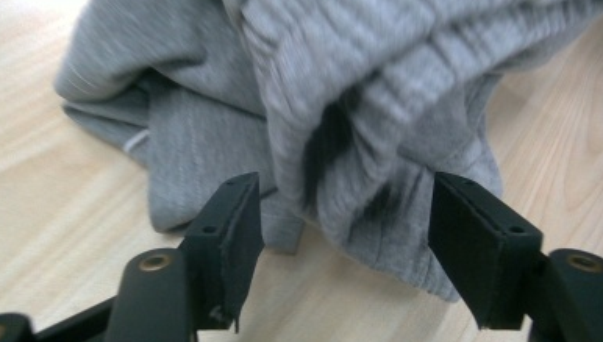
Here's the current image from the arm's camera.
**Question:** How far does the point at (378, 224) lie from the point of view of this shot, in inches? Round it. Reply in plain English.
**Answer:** From the lens, the point at (378, 224) is about 5 in away.

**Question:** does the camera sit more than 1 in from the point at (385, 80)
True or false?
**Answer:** True

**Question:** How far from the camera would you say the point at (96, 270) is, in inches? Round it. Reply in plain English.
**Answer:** The camera is separated from the point at (96, 270) by 5 in.

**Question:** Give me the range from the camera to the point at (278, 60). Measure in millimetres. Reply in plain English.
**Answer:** Along the camera's viewing axis, the point at (278, 60) is 80 mm out.

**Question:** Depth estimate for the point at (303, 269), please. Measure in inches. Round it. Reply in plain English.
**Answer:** The camera is separated from the point at (303, 269) by 5 in.

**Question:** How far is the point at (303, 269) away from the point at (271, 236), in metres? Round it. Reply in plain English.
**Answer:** distance from the point at (303, 269) to the point at (271, 236) is roughly 0.02 m

